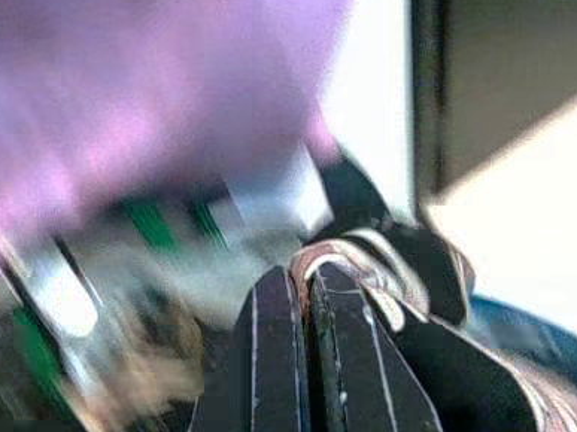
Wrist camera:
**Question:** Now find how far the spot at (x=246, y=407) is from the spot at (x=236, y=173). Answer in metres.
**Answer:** 0.328 meters

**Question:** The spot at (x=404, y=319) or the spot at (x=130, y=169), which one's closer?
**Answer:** the spot at (x=404, y=319)

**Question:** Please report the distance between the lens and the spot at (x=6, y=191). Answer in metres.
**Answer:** 0.324 meters

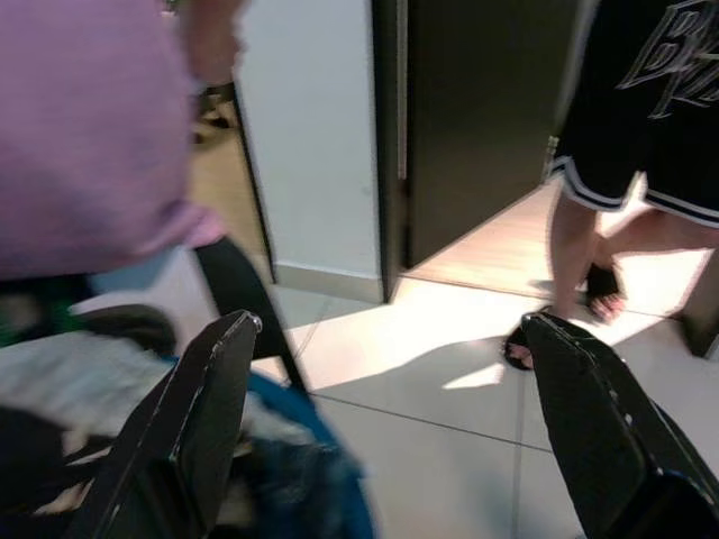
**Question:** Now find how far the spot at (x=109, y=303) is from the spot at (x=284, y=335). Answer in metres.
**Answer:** 0.165 meters

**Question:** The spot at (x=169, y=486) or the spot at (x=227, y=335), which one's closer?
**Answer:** the spot at (x=169, y=486)

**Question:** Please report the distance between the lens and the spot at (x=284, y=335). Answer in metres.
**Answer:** 0.462 meters

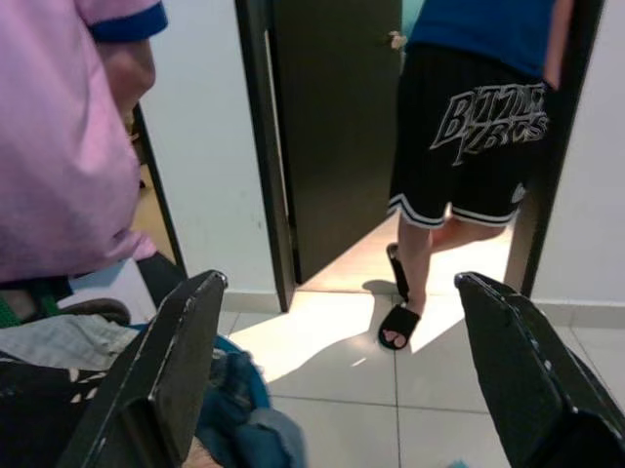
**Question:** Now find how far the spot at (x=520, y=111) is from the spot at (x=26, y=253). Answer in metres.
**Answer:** 0.963 meters

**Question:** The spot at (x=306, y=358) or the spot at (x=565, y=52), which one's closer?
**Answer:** the spot at (x=565, y=52)

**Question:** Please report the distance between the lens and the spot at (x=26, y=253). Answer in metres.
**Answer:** 0.414 meters

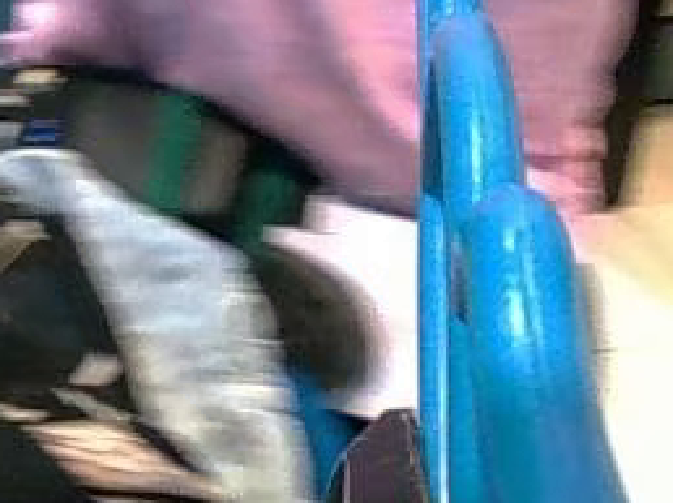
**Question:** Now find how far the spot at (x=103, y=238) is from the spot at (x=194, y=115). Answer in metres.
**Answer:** 0.110 meters

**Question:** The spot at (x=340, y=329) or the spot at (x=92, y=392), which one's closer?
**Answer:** the spot at (x=92, y=392)

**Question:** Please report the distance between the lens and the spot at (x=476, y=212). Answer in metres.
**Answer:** 0.075 meters

